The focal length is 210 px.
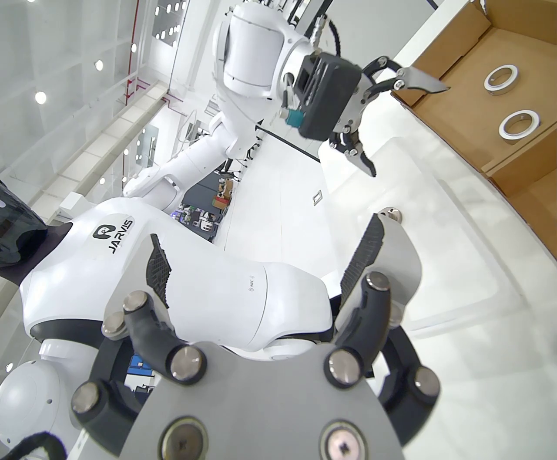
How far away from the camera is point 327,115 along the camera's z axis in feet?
0.616

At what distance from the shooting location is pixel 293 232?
93.98 inches

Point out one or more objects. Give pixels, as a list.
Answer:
- flanged metal bushing [390,214]

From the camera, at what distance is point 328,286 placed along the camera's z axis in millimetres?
982

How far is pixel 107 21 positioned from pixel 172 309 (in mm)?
6095

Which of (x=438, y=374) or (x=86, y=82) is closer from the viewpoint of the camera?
(x=438, y=374)

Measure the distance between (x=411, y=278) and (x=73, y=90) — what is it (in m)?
5.967

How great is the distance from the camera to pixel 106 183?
507.4 centimetres

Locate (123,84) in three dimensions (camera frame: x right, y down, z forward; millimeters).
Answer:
(-3590, -3388, 4989)

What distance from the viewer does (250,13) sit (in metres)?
0.243

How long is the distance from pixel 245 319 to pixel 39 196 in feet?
18.363

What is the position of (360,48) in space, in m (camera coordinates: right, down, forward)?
(0.348, -0.651, 0.745)

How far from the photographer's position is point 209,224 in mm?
4895

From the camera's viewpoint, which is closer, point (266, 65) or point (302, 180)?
point (266, 65)

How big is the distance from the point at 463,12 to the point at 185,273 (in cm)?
73.9

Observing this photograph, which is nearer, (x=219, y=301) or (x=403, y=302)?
(x=403, y=302)

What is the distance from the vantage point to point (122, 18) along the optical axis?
405.2 cm

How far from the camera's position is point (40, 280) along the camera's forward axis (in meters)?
0.316
